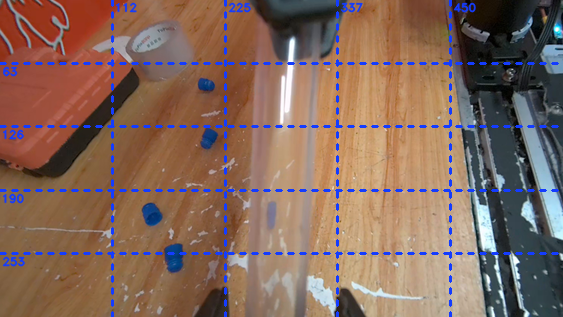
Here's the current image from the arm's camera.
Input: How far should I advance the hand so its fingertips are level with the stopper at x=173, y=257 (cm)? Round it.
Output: Still 11 cm.
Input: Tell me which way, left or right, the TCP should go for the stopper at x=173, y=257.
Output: Left, judging by the image.
